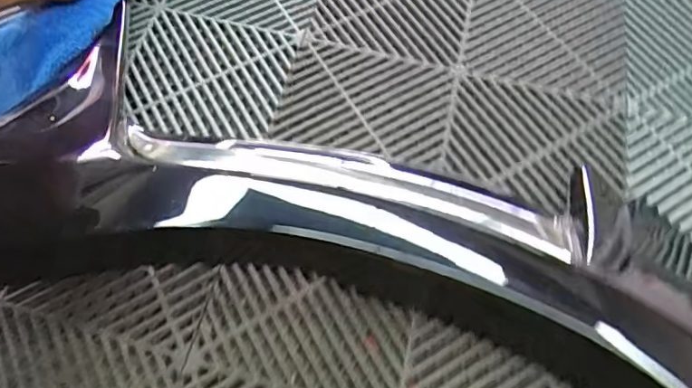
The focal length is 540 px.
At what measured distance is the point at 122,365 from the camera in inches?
20.42

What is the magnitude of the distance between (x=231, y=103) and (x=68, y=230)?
243 mm

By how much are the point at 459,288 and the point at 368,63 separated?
304mm

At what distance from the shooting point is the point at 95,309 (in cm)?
52.7

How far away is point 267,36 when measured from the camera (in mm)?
689

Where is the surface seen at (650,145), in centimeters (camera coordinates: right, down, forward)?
(34.6, -5.8, 63.3)

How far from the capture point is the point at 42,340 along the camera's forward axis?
525 mm

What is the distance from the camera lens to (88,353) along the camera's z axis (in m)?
0.520

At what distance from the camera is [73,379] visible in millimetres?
513

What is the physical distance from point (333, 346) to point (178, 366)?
0.145m

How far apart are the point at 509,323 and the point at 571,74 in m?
0.333

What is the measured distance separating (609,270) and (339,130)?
0.310m

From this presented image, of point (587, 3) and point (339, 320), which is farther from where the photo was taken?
point (587, 3)

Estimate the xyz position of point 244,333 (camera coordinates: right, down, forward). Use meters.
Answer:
(-0.099, 0.132, 0.531)

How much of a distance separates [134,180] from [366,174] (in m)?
0.207

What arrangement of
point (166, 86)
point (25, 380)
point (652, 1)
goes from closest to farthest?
point (25, 380)
point (166, 86)
point (652, 1)

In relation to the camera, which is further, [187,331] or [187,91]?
[187,91]

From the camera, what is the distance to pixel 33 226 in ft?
1.542

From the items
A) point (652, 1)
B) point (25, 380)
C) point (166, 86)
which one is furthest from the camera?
point (652, 1)

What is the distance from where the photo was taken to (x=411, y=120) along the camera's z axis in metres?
0.636

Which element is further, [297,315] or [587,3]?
[587,3]

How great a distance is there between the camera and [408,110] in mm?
639

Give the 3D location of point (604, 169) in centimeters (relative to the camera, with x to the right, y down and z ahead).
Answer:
(28.6, -2.9, 61.6)
